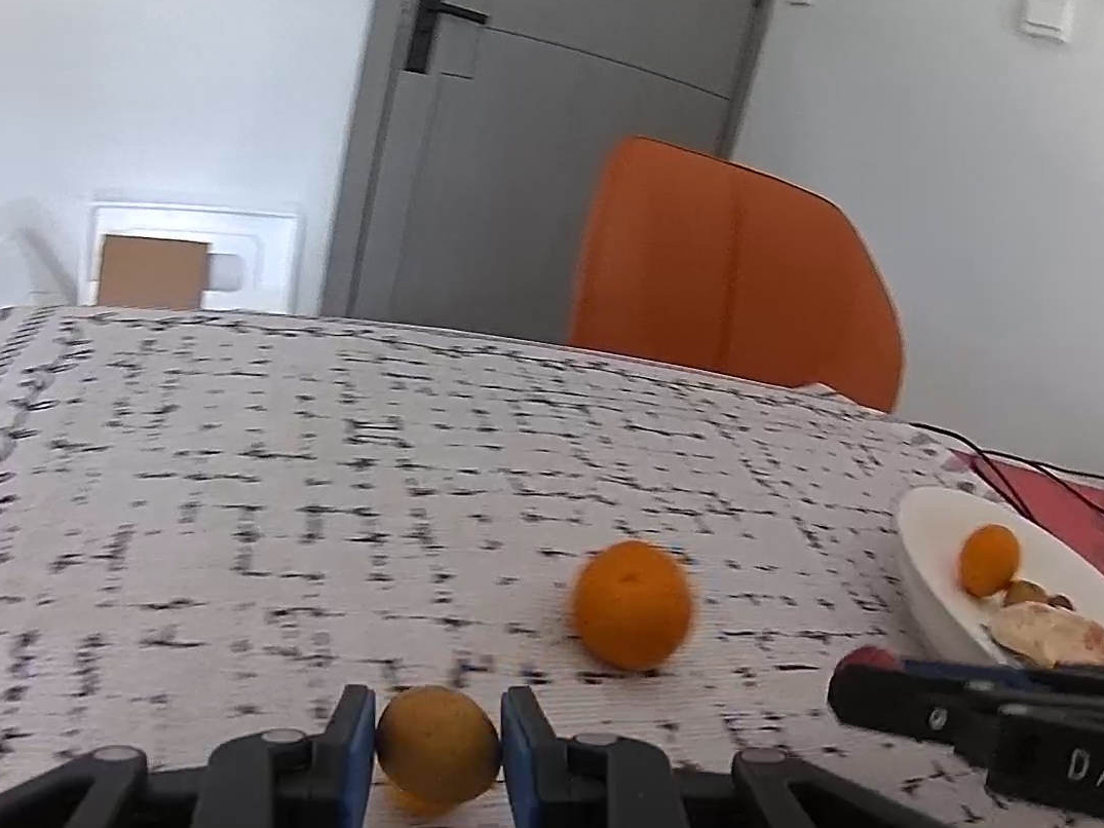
Input: Which of the small orange fruit at pixel column 635, row 609 or the small yellow-brown fruit at pixel column 435, row 739 does not have the other one to its left, from the camera's view?
Output: the small yellow-brown fruit
Input: Assuming identical actual sizes, which would cover fewer pixels: the small yellow-brown fruit at pixel column 435, row 739 or the small orange fruit at pixel column 635, row 609?
Output: the small orange fruit
Input: If this picture were rotated 90 degrees counterclockwise, which of the small orange fruit at pixel column 635, row 609 or the small yellow-brown fruit at pixel column 435, row 739 would be further left?
Output: the small orange fruit
Input: Suppose the small orange fruit at pixel column 635, row 609 was accidentally set down in the small yellow-brown fruit at pixel column 435, row 739's spot. To return it, should it go left or right in this view?
Output: right
